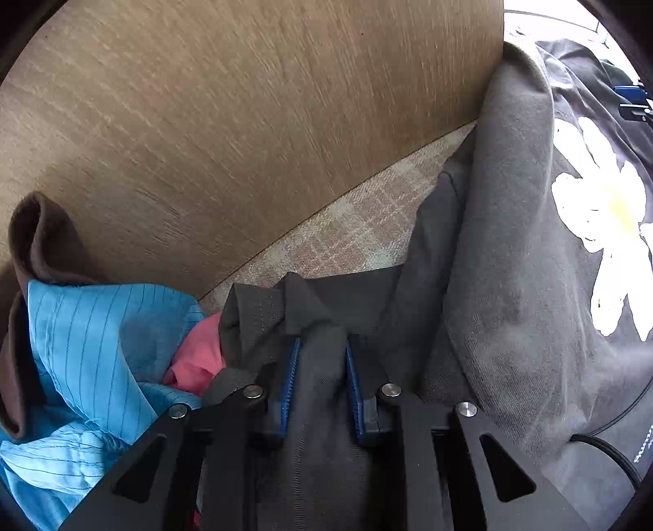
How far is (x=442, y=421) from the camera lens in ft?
0.187

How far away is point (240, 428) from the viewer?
56 mm

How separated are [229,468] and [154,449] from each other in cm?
2.4

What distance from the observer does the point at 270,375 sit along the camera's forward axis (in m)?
0.082

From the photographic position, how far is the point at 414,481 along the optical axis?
0.126ft

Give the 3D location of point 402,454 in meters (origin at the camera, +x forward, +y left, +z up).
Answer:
(0.047, -0.019, -0.043)

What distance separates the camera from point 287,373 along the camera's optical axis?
0.083m

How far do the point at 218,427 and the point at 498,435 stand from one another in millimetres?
79

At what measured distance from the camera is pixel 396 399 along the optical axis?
6.9 cm

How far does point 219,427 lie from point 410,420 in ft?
0.173

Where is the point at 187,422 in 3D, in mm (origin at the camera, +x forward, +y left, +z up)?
(56, 40, -43)

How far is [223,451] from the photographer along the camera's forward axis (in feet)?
0.153

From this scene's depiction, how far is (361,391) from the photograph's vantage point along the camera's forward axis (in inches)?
2.92

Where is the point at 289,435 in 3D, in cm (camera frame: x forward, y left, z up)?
(6.1, 1.0, -4.6)

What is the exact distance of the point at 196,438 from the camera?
2.08 inches
